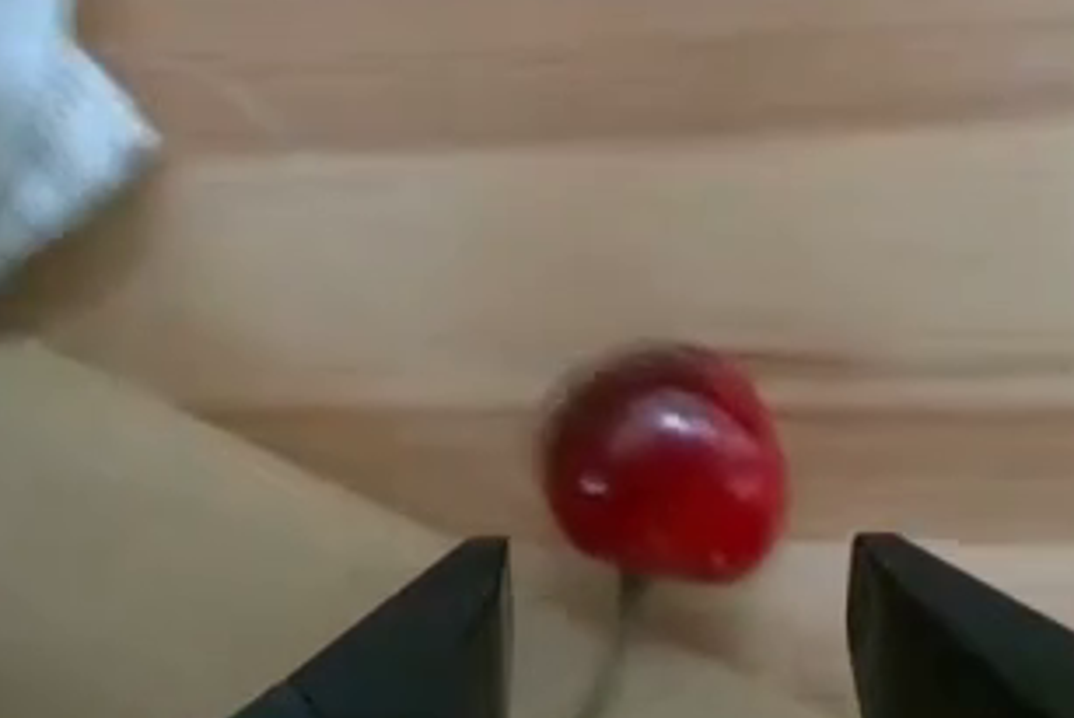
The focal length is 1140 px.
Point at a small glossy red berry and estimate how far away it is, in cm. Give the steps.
Pixel: (666, 467)
Edges: (543, 465), (785, 465)
Apparent span = 785 - 543 = 242 px
Actual span ≈ 2.4 cm
Depth = focal length × actual span / apparent span = 1140 × 2.4 / 242 = 11.3 cm
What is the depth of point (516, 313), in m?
0.117
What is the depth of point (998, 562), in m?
0.119
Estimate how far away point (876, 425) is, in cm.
11.6
